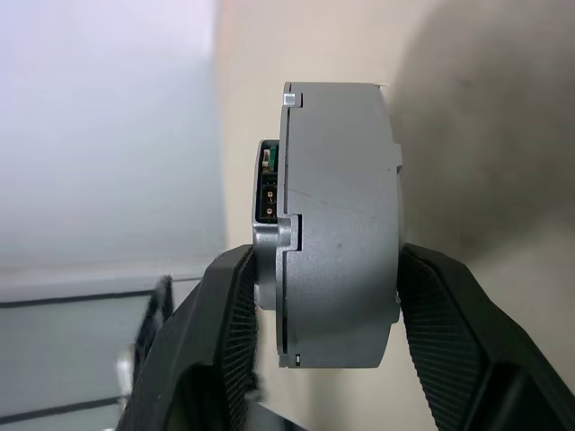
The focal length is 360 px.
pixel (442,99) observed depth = 0.130 m.
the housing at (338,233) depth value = 0.083 m.
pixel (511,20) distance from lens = 0.105 m.
